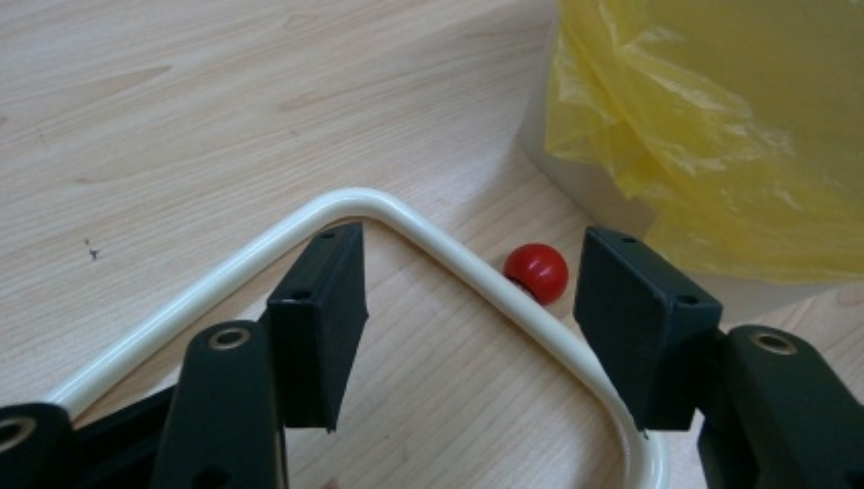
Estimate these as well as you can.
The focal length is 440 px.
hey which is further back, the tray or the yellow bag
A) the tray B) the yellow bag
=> A)
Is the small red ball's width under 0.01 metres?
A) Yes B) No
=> B)
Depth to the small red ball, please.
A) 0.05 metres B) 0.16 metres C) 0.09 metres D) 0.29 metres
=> B)
